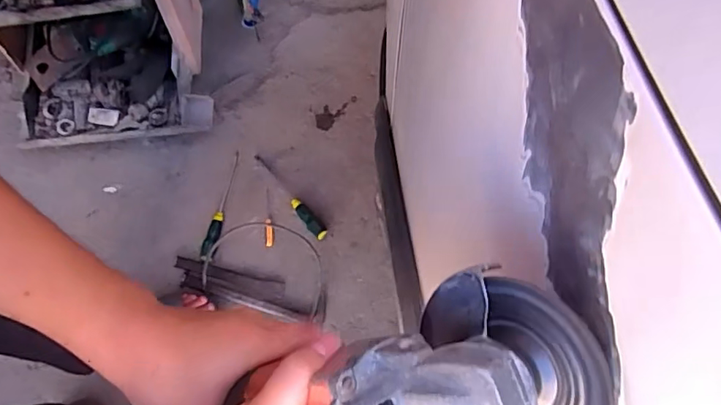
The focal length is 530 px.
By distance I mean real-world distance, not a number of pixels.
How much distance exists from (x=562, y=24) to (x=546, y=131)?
0.186 feet

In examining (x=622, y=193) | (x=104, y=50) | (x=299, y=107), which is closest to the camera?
(x=622, y=193)

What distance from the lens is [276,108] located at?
1.224 m

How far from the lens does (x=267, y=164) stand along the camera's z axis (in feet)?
3.926

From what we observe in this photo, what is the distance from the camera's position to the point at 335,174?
118.1 cm

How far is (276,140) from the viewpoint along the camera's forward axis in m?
1.199

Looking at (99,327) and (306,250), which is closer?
(99,327)

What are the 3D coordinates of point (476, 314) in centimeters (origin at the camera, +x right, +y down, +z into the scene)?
(5.9, 5.7, 27.2)

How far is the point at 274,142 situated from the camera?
119.8 centimetres

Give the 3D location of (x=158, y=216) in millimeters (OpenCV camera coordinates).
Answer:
(-451, 30, 1188)

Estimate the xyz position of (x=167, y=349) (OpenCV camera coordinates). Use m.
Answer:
(-0.123, 0.094, 0.340)

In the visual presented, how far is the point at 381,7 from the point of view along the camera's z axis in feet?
4.307

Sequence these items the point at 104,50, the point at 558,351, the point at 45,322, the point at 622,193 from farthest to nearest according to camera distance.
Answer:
1. the point at 104,50
2. the point at 45,322
3. the point at 558,351
4. the point at 622,193

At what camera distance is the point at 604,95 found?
24.3 centimetres

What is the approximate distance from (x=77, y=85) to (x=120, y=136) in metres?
0.130

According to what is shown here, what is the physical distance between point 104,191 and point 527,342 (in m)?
1.138

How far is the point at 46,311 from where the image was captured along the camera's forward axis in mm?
335

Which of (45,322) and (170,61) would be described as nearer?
(45,322)

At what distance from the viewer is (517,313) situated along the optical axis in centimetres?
26.9

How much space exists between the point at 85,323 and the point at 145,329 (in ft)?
0.121

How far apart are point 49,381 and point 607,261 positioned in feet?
3.880

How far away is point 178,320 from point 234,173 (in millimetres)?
875

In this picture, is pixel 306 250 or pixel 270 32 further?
pixel 270 32
